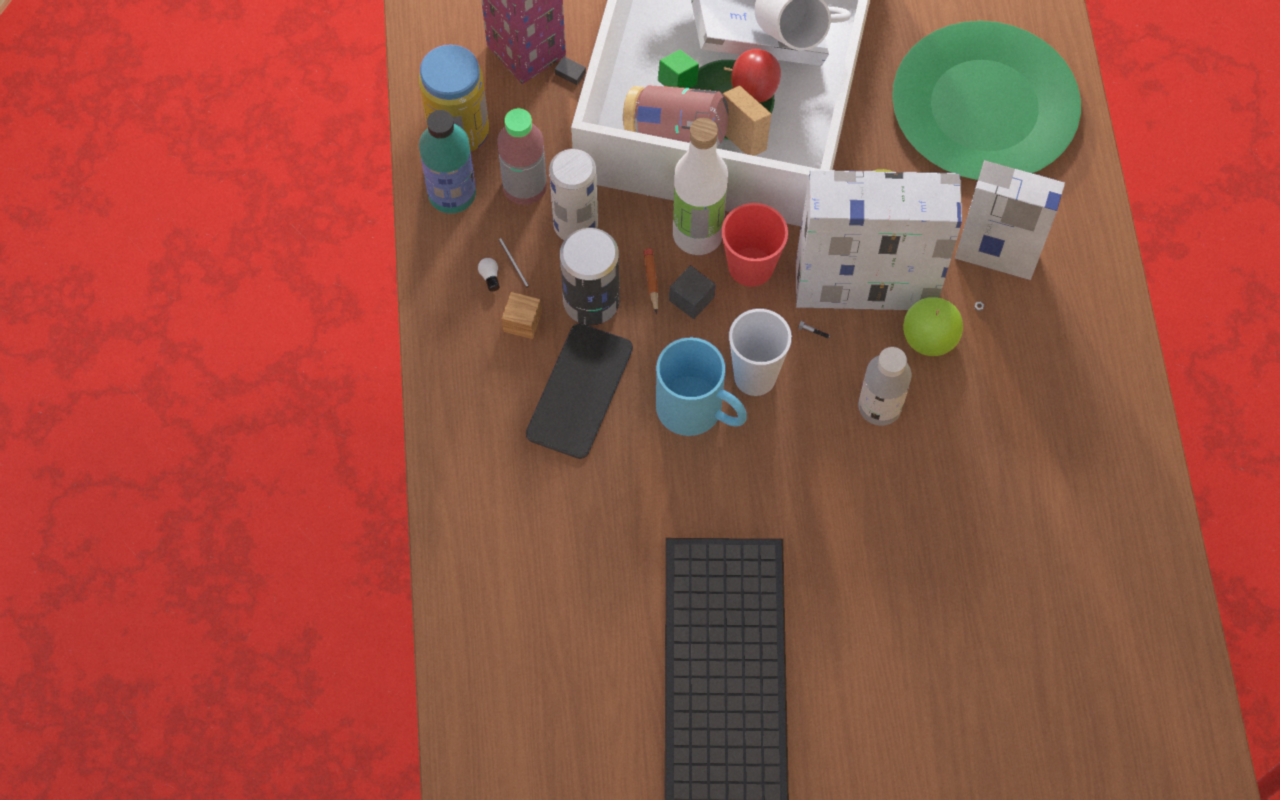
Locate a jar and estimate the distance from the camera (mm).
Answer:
(455,90), 2307 mm

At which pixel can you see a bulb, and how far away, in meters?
[489, 273], 2.340 meters

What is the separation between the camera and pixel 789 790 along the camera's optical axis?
211.1 centimetres

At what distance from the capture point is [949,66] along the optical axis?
2.48 metres

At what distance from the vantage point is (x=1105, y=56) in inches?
140.55

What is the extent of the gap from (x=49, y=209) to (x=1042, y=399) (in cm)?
189.7

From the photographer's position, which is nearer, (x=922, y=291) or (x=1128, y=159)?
(x=922, y=291)

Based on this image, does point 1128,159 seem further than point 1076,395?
Yes

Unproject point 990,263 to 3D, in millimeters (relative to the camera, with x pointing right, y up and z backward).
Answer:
(412, 161, -2354)

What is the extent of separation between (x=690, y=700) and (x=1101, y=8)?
1.96 meters

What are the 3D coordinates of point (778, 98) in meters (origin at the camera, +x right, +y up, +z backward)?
(0.170, 0.370, -2.458)

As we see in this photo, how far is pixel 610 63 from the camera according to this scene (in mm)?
2437

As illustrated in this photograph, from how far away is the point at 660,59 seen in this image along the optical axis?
2.48m

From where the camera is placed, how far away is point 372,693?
10.141 ft

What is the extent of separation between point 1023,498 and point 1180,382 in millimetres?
1167

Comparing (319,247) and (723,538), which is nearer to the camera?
(723,538)

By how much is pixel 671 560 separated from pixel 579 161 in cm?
46.4

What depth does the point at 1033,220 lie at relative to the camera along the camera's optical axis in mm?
2241

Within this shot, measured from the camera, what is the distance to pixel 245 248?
3410mm
